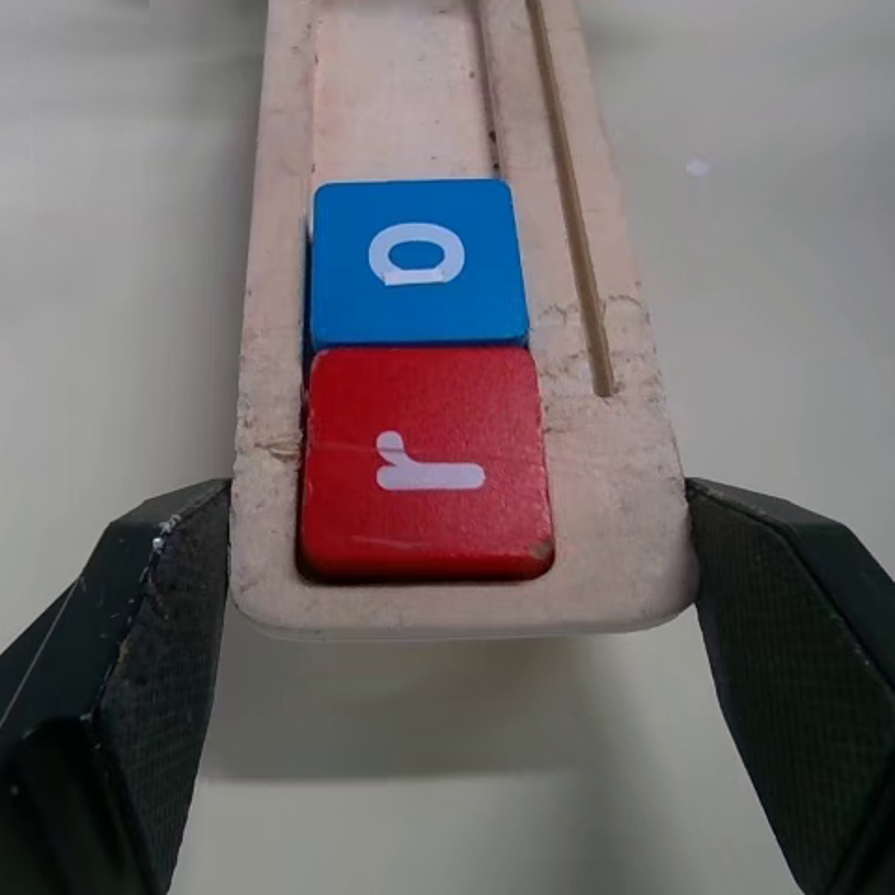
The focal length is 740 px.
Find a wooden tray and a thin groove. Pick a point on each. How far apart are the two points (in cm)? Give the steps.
Wooden tray: pixel (381, 88), depth ≈ 13.5 cm
Thin groove: pixel (571, 206), depth ≈ 11.9 cm
Difference across the image ≈ 4.1 cm
Depth difference = 13.5 - 11.9 = 1.6 cm
Total distance = sqrt(difference across the image^2 + depth difference^2) = sqrt(4.1^2 + 1.6^2) = 4.4 cm
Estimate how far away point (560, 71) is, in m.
0.13
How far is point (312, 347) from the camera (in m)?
0.10
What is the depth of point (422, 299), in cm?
10.3
